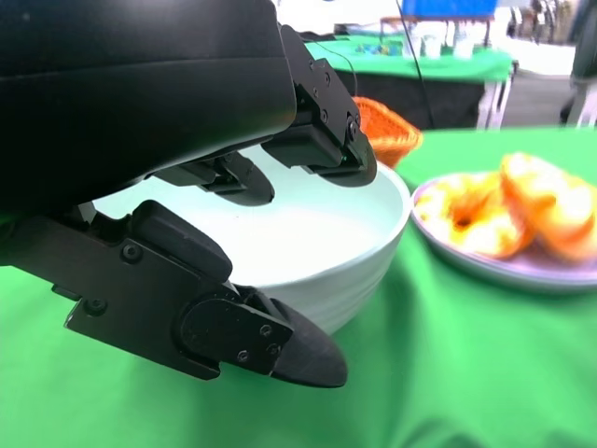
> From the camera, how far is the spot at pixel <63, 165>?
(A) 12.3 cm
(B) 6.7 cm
(B)
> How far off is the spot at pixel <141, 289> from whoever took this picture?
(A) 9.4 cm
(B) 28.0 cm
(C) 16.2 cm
(A)
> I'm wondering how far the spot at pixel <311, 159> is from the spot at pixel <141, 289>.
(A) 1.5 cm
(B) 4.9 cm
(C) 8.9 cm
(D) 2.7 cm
(C)
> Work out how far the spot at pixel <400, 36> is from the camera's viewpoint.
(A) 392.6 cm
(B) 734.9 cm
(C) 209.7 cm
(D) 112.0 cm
(D)
